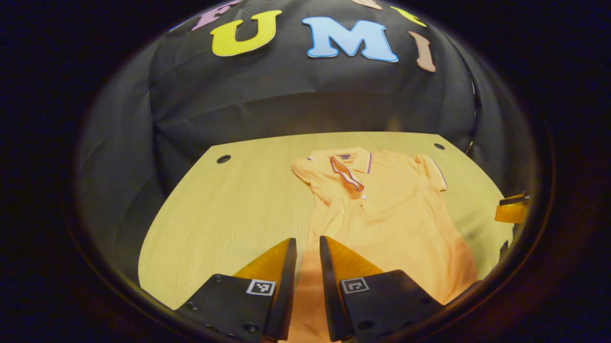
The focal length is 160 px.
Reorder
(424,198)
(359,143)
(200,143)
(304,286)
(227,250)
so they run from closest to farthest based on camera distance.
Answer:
(304,286)
(227,250)
(424,198)
(359,143)
(200,143)

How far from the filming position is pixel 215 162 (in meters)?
0.467

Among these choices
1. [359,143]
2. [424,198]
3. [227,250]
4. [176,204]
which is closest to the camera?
[227,250]

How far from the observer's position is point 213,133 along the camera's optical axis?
1.983ft

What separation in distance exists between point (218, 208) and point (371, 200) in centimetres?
32.3

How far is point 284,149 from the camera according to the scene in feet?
1.618

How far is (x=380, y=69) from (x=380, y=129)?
12.53 inches

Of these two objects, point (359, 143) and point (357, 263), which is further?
point (359, 143)

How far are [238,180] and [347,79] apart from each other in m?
0.564

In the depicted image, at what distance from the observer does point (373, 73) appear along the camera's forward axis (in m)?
0.440

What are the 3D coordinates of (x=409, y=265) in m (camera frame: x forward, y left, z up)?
(0.152, -0.161, -0.160)

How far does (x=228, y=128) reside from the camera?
597mm

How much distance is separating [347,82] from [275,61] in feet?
0.983

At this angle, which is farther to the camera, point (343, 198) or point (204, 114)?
point (204, 114)

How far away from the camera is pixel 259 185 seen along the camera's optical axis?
0.348m

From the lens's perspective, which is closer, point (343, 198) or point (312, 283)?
point (312, 283)

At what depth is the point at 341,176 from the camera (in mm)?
313

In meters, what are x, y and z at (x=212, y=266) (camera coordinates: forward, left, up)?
(0.177, 0.157, -0.176)

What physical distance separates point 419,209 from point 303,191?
0.832ft

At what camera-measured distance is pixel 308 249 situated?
0.202 m

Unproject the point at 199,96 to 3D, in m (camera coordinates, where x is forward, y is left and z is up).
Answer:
(0.487, 0.488, 0.410)

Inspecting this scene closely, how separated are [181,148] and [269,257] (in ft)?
2.938

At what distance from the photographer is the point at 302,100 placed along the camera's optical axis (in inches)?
20.99
